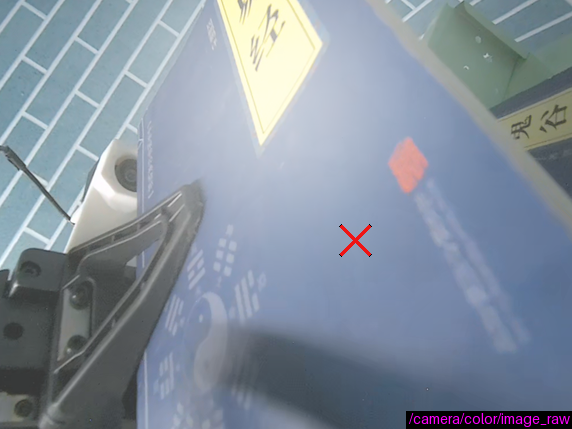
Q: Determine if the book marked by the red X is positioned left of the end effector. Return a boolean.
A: False
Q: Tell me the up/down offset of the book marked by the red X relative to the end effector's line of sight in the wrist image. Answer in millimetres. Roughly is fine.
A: Up: 51 mm.
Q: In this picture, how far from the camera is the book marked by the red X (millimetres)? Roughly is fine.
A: 64 mm.
